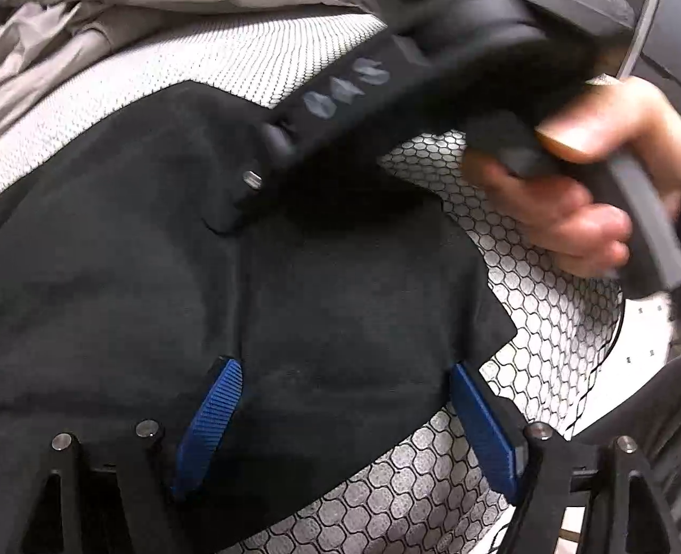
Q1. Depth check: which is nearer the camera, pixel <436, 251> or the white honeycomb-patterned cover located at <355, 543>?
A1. The white honeycomb-patterned cover located at <355, 543>

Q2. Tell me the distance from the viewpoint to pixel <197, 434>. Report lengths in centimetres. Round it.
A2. 7 centimetres

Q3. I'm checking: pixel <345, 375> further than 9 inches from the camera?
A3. No

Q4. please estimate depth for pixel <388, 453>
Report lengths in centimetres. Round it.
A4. 10 centimetres

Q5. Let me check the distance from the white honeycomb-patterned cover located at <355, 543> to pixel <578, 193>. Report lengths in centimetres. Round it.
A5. 14 centimetres

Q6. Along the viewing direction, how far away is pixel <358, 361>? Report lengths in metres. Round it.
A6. 0.11 metres

